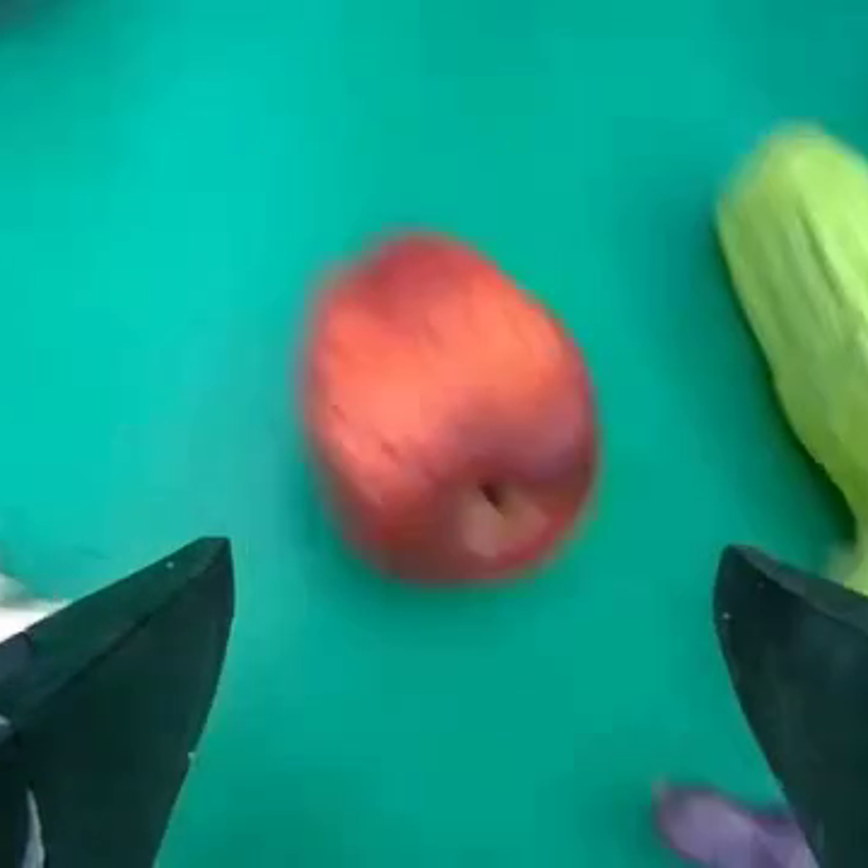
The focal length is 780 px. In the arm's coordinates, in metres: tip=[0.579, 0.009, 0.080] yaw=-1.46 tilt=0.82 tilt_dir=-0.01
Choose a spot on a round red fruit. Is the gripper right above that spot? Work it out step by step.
Round red fruit: at (449, 403)
Where the gripper would land: (386, 681)
Gap right in the image: about 0.006 m
Gap up in the image: about 0.046 m
Image right, in the arm's axes = (cos(yaw), sin(yaw)) = (cos(-1.46), sin(-1.46)) = (0.111, -0.994)
Image up, in the arm's axes = (-sin(yaw), cos(yaw)) = (0.994, 0.111)
Move = gap right * image right + gap up * image up = 0.006 * (0.111, -0.994) + 0.046 * (0.994, 0.111) = (0.046, -0.001) m
Target = tip + move = (0.579, 0.009) + (0.046, -0.001) = (0.625, 0.008) m
Distance to move = sqrt(0.046^2 + (-0.001)^2) = 0.046 m
Lined up (within 0.02 m)? 0.046 >= 0.02, so no
